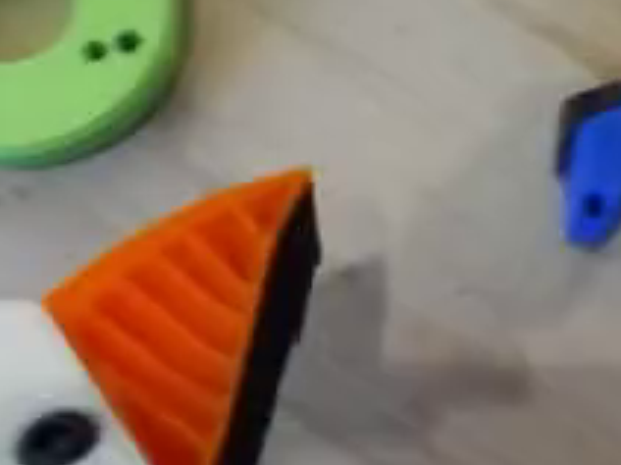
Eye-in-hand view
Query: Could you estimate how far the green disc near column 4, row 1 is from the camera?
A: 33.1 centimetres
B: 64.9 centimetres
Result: A: 33.1 centimetres
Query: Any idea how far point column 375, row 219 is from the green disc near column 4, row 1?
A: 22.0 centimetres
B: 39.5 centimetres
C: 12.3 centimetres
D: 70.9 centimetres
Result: C: 12.3 centimetres
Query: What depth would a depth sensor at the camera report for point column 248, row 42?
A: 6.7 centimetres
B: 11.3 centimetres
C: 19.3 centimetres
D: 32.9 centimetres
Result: D: 32.9 centimetres
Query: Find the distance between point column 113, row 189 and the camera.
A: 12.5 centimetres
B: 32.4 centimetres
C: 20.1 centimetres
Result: B: 32.4 centimetres
